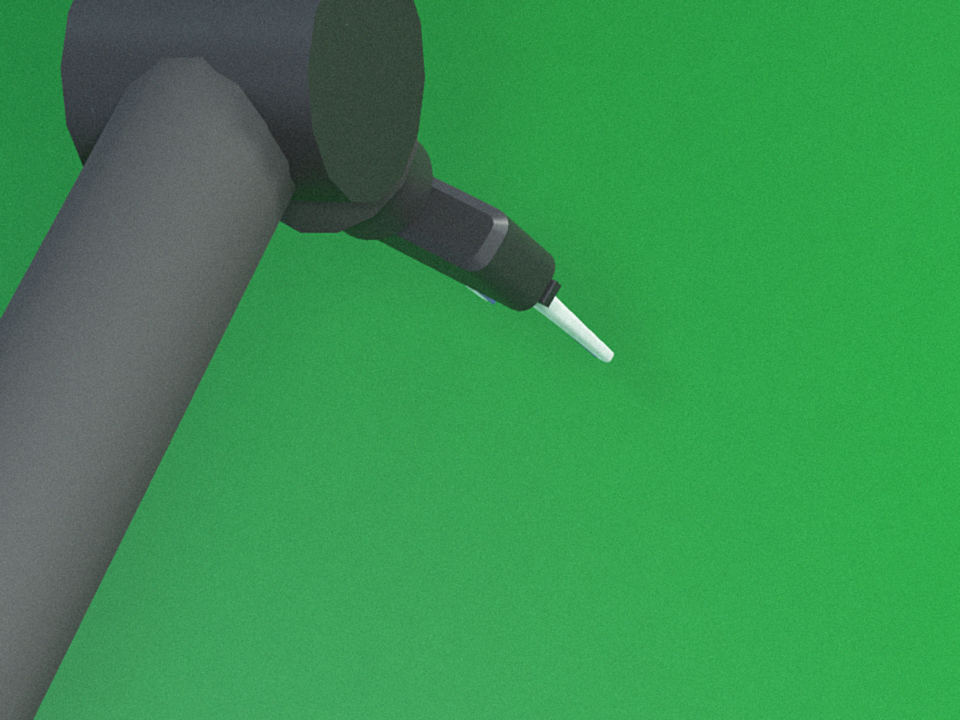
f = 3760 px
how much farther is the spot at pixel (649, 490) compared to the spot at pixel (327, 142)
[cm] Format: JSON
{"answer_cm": 53}

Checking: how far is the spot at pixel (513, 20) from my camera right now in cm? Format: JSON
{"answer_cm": 201}

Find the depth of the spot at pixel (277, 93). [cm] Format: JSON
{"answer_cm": 124}

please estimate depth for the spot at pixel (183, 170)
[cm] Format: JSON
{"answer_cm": 122}

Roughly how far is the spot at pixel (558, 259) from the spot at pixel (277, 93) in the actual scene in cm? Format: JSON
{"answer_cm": 66}

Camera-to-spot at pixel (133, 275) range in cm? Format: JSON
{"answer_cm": 119}

